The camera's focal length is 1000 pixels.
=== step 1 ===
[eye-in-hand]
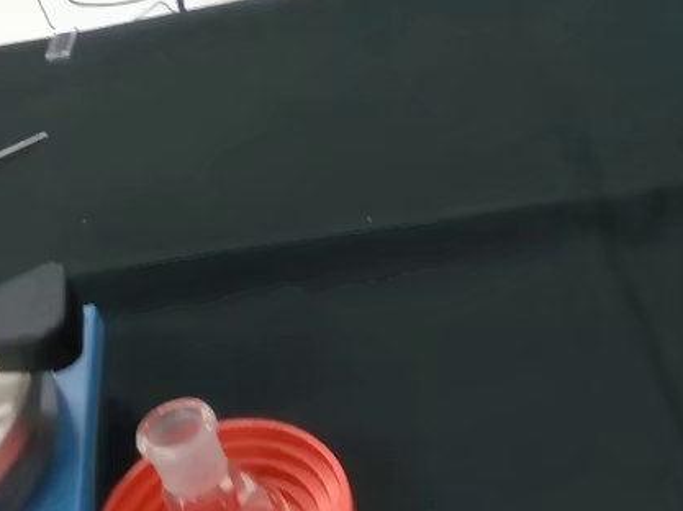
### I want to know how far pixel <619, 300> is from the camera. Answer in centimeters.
46.8 cm

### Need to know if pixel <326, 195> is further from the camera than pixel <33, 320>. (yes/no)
Yes

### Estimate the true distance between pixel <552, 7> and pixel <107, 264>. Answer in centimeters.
35.4 cm

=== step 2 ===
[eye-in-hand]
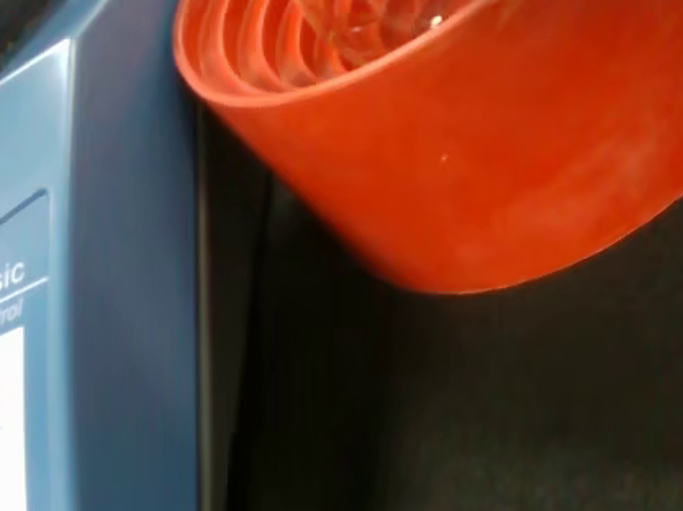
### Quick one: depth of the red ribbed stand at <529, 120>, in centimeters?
13.9 cm

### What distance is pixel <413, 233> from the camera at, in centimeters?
15.9 cm

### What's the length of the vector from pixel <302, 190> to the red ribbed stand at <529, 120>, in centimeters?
4.3 cm

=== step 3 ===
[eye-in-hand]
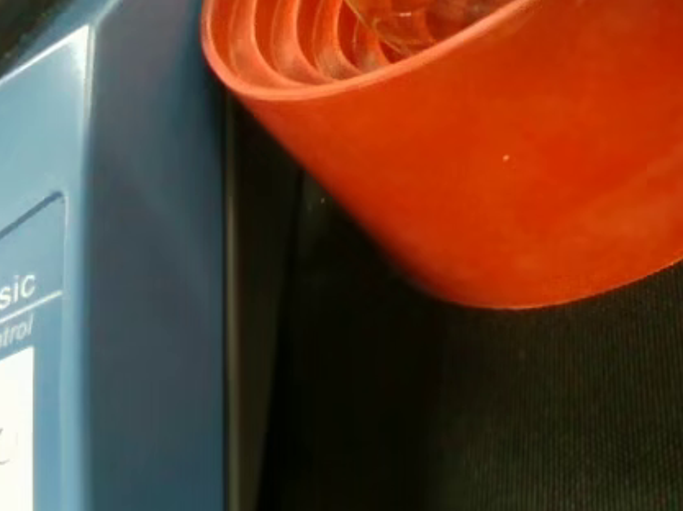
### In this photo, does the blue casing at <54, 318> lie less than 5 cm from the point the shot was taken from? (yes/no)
No

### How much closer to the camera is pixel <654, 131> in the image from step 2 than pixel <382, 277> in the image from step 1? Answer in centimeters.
36.3 cm

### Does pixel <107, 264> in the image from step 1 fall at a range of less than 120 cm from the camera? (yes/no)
Yes

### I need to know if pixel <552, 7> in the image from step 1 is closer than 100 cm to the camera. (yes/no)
Yes

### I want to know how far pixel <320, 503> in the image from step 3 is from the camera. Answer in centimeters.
15.1 cm

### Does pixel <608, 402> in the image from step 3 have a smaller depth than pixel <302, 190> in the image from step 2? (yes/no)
Yes

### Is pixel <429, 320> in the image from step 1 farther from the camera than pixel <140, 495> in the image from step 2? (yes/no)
Yes

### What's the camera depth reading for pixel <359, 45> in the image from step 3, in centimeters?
16.5 cm

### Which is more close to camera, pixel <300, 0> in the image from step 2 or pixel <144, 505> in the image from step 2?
Pixel <144, 505> in the image from step 2

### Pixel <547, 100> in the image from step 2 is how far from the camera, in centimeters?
13.8 cm

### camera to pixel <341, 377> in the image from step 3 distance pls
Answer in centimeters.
16.6 cm

